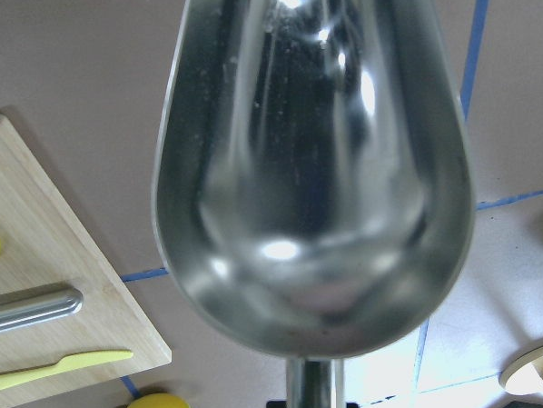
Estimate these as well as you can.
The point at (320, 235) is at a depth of 93 mm.
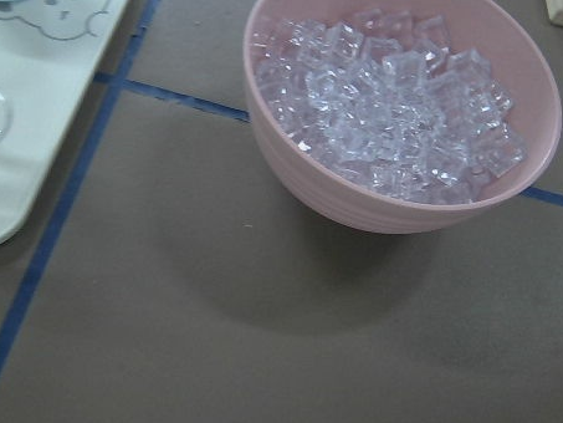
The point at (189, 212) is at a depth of 386 mm.
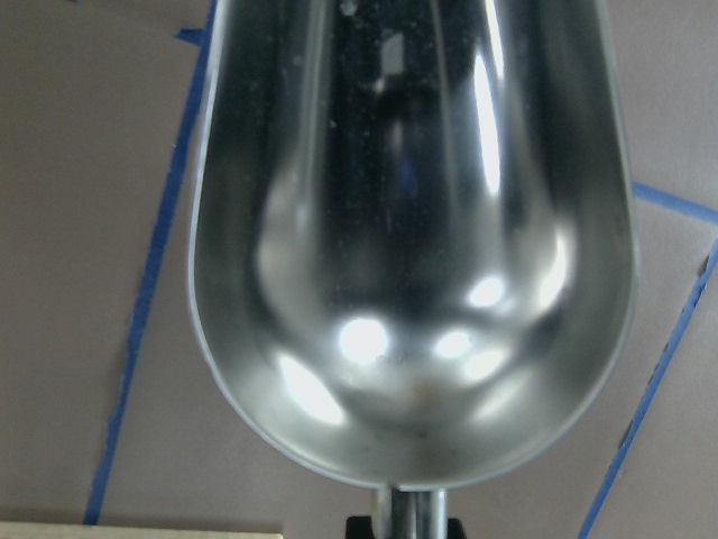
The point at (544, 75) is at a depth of 119 mm.
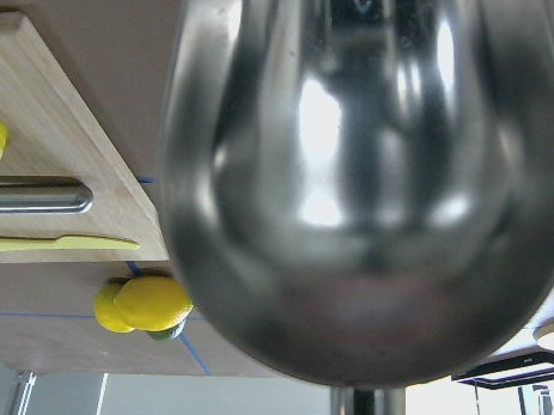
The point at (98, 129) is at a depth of 425 mm.
